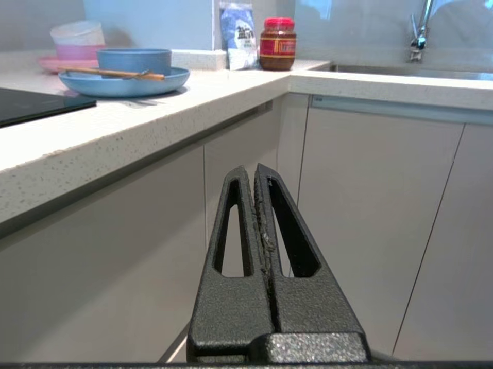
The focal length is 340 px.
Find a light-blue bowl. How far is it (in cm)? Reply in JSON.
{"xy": [118, 59], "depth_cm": 48.8}
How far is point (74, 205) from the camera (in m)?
0.353
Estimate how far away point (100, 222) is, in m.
0.387
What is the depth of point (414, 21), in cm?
114.2
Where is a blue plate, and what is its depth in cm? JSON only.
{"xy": [96, 86], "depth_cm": 47.2}
